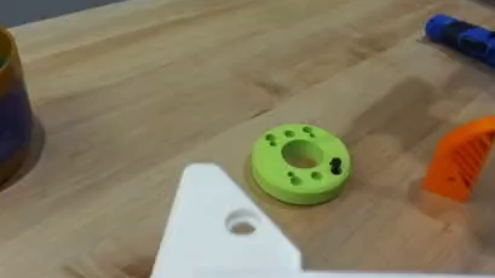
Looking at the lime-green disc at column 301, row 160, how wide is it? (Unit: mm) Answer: 86 mm
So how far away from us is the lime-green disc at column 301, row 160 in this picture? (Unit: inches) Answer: 16.2 in
